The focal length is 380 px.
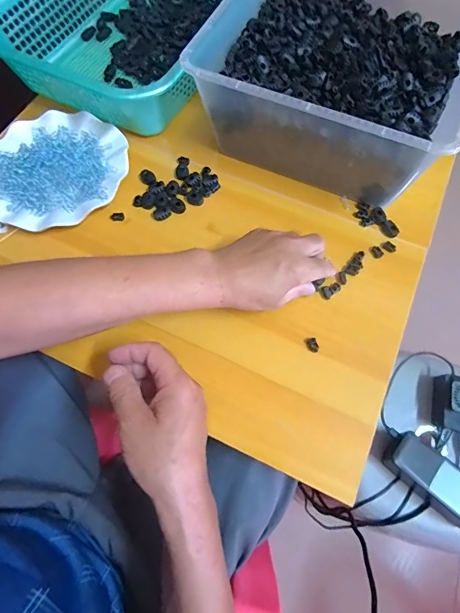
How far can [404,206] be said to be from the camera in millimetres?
466

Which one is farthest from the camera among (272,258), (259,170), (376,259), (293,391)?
(259,170)

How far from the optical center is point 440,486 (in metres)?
0.505

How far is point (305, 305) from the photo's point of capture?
1.414 feet

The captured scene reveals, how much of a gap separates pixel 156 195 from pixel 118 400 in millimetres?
273

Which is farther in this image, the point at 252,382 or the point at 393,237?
the point at 393,237

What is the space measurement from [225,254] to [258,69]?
0.257 meters

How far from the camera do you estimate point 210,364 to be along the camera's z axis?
41.9cm

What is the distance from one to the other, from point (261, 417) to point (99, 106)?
44.0 centimetres

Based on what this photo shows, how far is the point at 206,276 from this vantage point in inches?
13.92

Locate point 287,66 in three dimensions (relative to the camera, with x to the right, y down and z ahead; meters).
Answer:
(0.075, -0.309, 0.458)

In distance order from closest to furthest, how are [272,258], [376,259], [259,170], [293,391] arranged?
[272,258] < [293,391] < [376,259] < [259,170]

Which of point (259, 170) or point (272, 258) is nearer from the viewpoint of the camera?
point (272, 258)

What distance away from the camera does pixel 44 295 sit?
0.997ft

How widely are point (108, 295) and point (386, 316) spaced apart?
11.60 inches

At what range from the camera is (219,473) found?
16.63 inches

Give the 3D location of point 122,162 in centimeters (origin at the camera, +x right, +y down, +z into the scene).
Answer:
(-13.8, -18.6, 48.2)

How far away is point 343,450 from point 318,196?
0.986 feet

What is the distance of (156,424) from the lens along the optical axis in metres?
0.301

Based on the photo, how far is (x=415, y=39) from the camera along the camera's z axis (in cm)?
44.1

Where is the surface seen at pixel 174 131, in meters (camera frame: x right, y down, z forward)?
(-0.081, -0.258, 0.542)

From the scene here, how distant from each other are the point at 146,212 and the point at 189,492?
32.8cm

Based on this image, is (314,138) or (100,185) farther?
(100,185)
